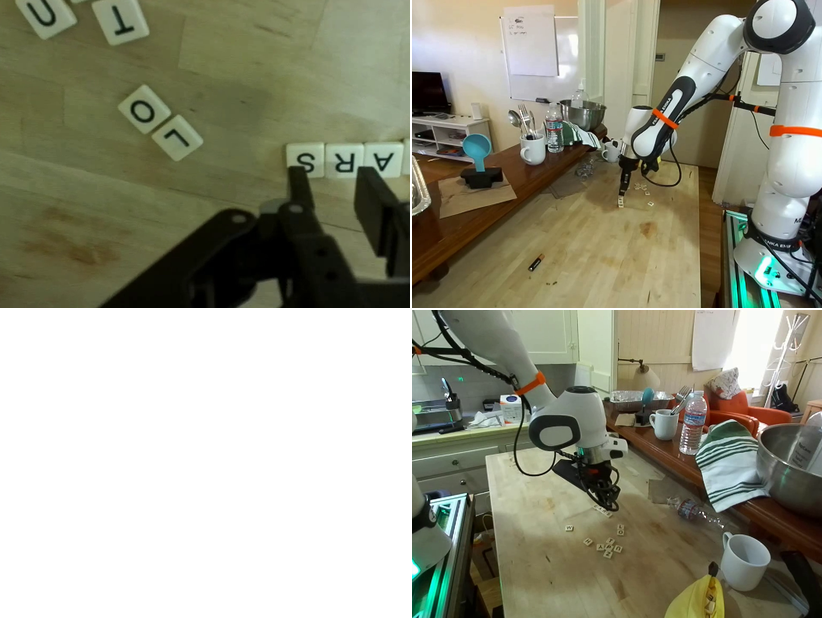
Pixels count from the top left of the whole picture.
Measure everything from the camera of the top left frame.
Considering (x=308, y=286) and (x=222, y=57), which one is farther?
(x=222, y=57)

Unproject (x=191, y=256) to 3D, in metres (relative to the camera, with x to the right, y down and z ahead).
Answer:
(-0.003, 0.027, 0.103)

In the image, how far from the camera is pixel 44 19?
0.581 feet

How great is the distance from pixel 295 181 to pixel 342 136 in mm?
52

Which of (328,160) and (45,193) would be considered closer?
(328,160)

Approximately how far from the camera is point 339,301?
0.075 metres

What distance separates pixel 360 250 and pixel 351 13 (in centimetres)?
13.3

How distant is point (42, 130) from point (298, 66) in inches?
5.22

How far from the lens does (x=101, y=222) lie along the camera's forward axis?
0.778 ft

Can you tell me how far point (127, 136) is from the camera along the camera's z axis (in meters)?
0.205

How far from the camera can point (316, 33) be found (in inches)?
6.36

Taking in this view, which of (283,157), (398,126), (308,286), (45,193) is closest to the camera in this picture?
(308,286)

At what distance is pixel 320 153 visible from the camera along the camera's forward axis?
0.612 ft

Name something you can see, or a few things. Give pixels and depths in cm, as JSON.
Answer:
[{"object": "word", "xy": [371, 153], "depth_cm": 18.0}]

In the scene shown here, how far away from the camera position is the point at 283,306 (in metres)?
0.088

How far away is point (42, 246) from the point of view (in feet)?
0.837

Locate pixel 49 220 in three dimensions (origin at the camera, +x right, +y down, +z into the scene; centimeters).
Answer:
(-9.0, 3.9, 24.3)

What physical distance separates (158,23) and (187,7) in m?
0.015
